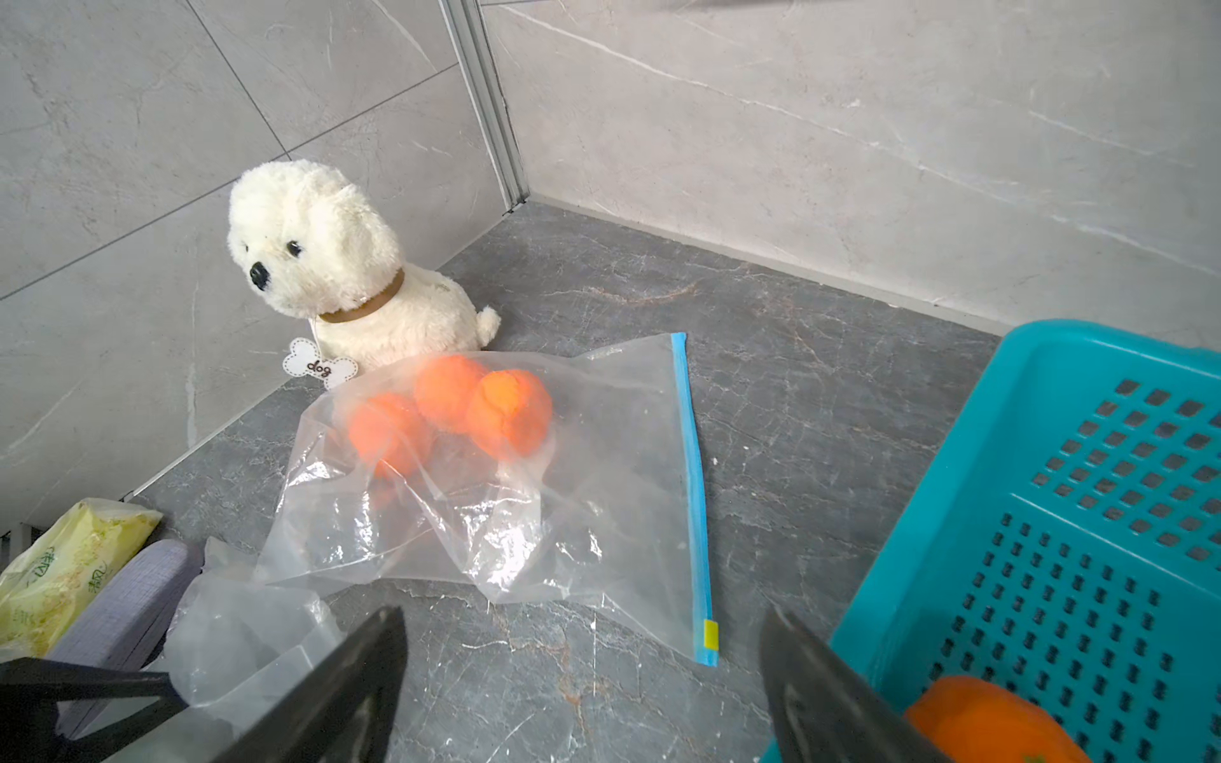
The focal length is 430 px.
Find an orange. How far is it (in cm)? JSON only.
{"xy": [510, 404], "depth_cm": 33.3}
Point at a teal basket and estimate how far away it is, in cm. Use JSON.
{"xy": [1045, 578], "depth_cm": 24.4}
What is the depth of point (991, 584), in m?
0.249
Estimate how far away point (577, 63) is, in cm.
51.5
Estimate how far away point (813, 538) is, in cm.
28.6
